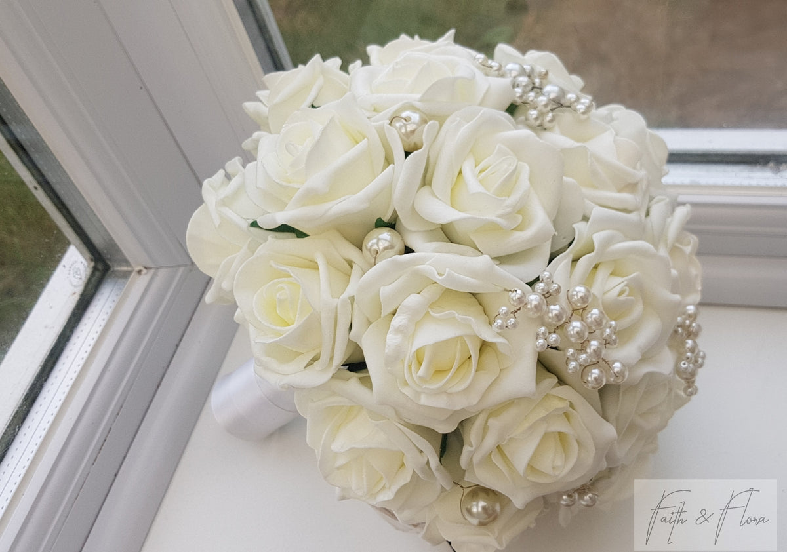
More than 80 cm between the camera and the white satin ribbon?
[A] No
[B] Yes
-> A
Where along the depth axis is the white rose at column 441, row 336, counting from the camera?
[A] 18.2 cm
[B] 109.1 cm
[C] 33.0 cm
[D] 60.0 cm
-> C
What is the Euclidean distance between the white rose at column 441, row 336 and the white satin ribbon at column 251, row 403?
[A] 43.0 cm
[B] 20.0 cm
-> B
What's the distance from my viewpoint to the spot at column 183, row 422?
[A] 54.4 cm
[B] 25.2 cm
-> A
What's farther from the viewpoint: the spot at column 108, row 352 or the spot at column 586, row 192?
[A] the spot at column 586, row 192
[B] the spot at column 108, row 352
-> B
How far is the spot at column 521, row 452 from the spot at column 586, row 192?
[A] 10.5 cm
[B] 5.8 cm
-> A
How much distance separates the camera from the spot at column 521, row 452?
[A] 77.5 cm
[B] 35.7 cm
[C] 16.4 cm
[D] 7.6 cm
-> B
